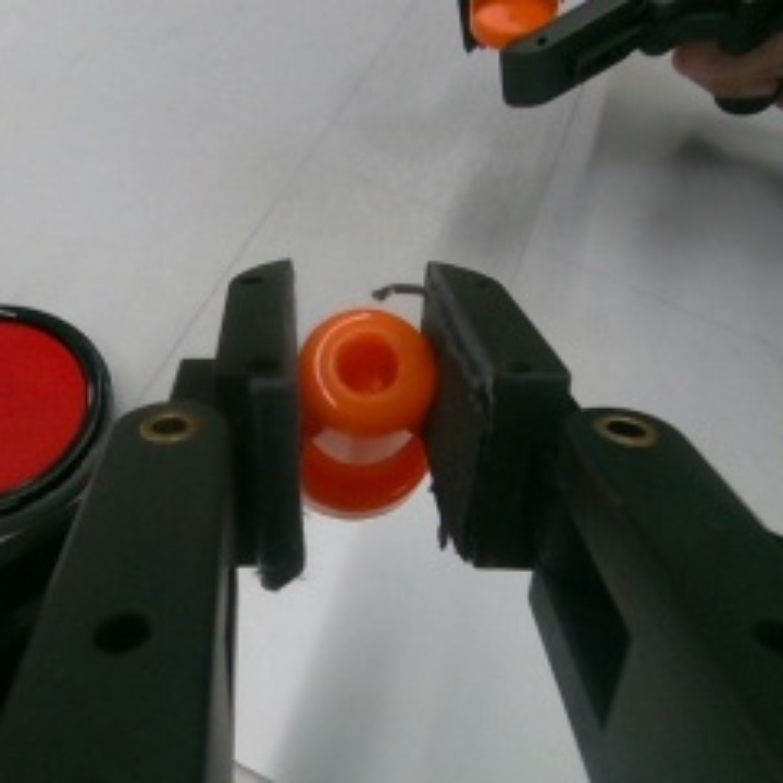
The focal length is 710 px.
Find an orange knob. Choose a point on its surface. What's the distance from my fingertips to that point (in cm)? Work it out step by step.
Where the fingertips would meet: pixel (341, 361), depth ~ 10.8 cm
Orange knob: pixel (363, 353), depth ~ 10.2 cm
Ahead = object depth - fingertip depth = 10.2 - 10.8 = -0.6 cm
Right of the fingertips ~ 0.3 cm
Down from the fingertips ~ -0.1 cm
Straight-line distance = sqrt(ahead**2 + right**2 + down**2) = sqrt((-0.6)**2 + 0.3**2 + (-0.1)**2) = 0.7 cm
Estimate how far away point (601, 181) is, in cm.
29.9
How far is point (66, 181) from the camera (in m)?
0.254
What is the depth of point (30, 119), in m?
0.268
